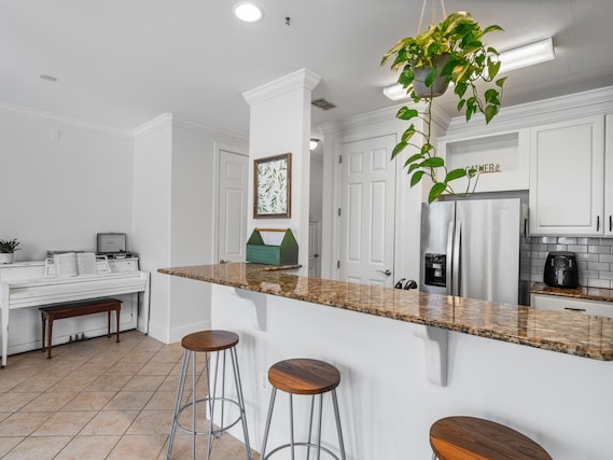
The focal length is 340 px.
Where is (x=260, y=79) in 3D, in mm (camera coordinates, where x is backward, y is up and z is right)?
(-2758, 1213, -376)

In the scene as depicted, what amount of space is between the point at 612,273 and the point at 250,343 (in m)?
3.07

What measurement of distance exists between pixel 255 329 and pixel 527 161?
2758mm

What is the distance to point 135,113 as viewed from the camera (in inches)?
145

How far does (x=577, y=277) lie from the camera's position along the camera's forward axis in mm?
3110

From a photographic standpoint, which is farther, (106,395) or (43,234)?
(43,234)

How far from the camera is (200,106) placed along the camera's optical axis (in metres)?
3.43

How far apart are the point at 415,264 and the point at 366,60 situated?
6.07ft

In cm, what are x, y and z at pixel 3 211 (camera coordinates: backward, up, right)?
(-343, 19, -314)

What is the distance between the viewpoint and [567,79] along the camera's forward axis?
2762 millimetres

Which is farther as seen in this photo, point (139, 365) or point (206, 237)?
point (206, 237)

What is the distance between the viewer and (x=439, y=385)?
1.33m

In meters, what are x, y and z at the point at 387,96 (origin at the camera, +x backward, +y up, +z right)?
(-2.95, 1.13, 0.68)

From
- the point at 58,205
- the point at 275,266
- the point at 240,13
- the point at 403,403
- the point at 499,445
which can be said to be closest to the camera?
the point at 499,445

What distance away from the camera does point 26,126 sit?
140 inches

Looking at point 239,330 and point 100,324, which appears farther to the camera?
point 100,324

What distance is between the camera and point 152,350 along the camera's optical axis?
355 centimetres

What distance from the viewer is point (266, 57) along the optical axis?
7.96 feet

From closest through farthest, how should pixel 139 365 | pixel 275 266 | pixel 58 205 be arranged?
1. pixel 275 266
2. pixel 139 365
3. pixel 58 205

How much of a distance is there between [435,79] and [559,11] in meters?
1.22

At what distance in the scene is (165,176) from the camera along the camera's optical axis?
384 cm

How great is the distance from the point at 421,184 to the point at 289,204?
137cm

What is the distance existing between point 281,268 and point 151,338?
7.75 ft
